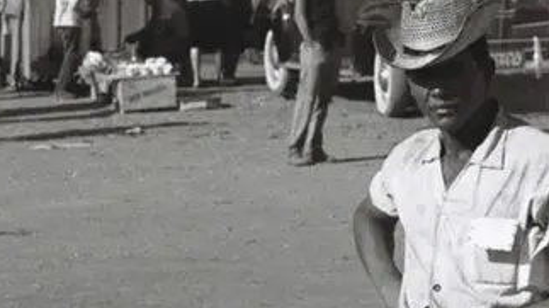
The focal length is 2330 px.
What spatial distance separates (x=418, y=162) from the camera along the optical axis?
516 centimetres

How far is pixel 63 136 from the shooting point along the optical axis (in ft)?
64.4

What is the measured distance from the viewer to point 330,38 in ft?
55.7

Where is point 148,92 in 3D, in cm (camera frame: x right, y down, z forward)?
(-117, -57, 2177)

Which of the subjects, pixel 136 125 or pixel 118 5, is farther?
pixel 118 5

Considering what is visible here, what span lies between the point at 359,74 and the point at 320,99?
518cm

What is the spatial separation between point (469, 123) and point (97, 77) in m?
17.5

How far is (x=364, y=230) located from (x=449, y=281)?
0.39 meters

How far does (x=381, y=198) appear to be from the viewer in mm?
5310

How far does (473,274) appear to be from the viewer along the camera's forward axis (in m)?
4.99

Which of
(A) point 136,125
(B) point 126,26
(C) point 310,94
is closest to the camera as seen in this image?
(C) point 310,94

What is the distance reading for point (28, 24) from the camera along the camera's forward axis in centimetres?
2342

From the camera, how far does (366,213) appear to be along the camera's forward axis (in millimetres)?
5366

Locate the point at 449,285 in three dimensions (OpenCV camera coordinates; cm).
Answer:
(38, 28, 502)

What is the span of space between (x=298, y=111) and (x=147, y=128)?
349 centimetres

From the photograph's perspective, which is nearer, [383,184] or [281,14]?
[383,184]

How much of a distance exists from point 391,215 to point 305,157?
12169mm

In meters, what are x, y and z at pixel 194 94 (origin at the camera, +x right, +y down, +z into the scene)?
(-0.82, -0.61, 23.90)

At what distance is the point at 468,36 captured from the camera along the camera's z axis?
195 inches

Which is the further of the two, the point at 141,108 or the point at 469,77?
the point at 141,108

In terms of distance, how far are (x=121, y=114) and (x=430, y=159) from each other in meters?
16.5

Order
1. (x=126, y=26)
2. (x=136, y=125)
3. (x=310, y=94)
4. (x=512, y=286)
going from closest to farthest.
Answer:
(x=512, y=286), (x=310, y=94), (x=136, y=125), (x=126, y=26)

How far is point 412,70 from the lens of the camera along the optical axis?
4.98m
